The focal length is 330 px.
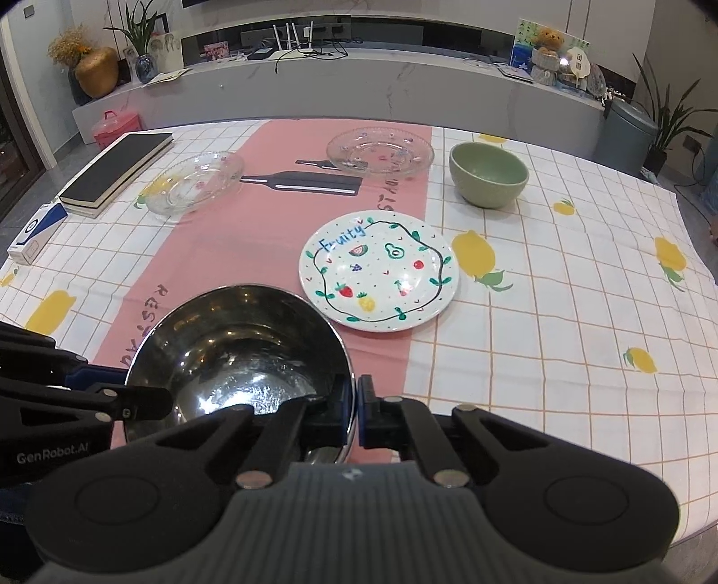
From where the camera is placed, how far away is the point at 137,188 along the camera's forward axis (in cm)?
42.9

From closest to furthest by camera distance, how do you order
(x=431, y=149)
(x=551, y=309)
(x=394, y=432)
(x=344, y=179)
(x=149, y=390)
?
(x=394, y=432), (x=149, y=390), (x=551, y=309), (x=344, y=179), (x=431, y=149)

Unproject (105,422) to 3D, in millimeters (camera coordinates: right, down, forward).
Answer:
(-93, 44, 94)

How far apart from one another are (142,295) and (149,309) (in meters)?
0.02

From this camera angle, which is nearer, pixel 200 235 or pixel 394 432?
pixel 394 432

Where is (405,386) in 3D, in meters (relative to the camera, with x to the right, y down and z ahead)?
(0.039, 0.063, 0.249)

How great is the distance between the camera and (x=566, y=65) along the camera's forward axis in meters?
1.01

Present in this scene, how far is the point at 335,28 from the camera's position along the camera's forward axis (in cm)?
119.8

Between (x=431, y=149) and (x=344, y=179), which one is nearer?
(x=344, y=179)

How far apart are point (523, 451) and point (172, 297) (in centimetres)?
32.6

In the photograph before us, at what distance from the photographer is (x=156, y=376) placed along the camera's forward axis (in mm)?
145

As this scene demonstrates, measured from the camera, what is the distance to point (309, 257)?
0.31 meters

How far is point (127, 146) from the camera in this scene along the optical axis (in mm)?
481

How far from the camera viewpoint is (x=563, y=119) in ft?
3.69

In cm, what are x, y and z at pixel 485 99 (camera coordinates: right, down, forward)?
(56.7, -88.1, 118.0)

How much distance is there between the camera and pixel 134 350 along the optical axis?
26.7 centimetres

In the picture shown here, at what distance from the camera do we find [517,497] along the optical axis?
49mm

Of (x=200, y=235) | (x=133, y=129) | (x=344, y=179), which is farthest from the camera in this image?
(x=133, y=129)

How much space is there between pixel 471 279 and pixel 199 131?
1.833 feet

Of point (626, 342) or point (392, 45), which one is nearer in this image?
point (626, 342)

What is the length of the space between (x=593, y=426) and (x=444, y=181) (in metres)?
0.33

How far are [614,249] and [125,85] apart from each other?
8.067ft

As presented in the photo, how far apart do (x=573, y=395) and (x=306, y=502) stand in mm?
273
